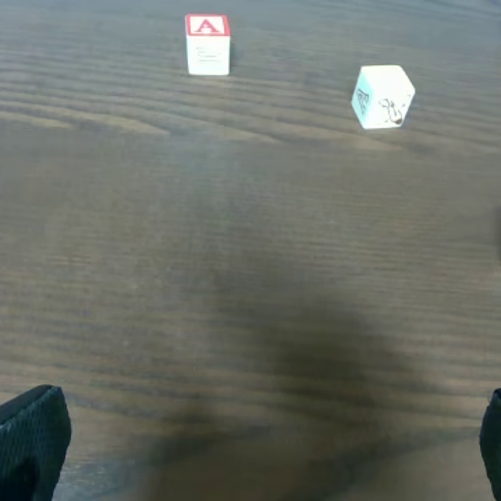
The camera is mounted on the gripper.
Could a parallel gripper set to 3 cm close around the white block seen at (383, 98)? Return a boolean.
False
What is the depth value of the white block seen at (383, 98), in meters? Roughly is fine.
Roughly 0.30 m from the viewpoint.
